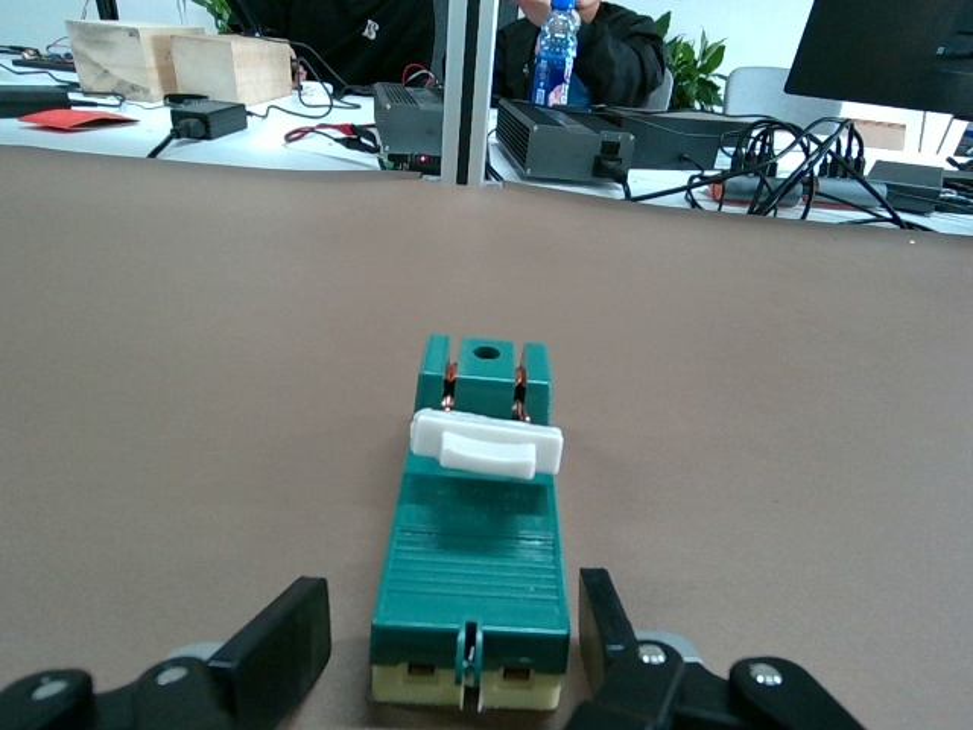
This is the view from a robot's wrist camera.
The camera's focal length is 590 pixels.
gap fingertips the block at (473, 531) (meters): 0.03
